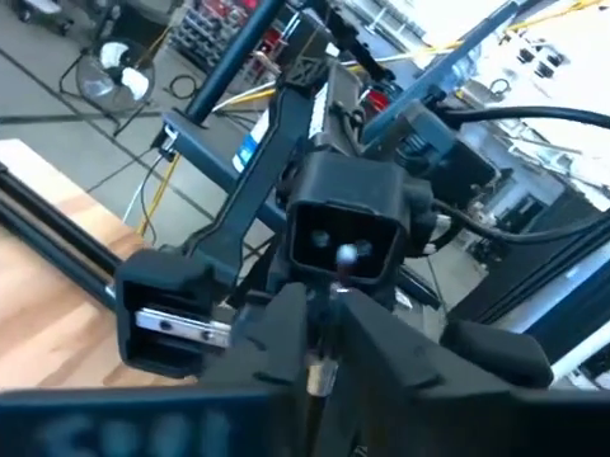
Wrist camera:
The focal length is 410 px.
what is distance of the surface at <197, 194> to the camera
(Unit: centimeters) 302.0
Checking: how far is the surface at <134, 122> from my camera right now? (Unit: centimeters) 332.5
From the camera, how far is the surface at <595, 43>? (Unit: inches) 144.0
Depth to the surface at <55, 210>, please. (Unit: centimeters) 59.0
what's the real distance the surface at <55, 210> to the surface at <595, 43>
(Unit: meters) 4.504
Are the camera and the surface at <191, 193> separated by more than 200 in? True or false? False
